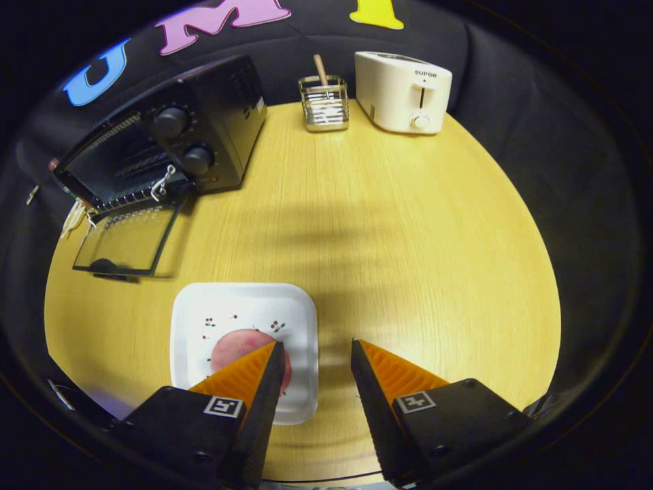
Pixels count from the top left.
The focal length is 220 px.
### How much distance separates the camera from point x=347, y=313?
around 0.194 m

### Guess how far point x=228, y=312 is from the lens.
around 0.193 m

### Which lies at the greater depth: point x=414, y=381 or point x=330, y=382?
point x=330, y=382

### For point x=328, y=204 and point x=312, y=384, whose distance to the camera is larger?
point x=328, y=204

### distance from camera to point x=320, y=296?
around 0.203 m

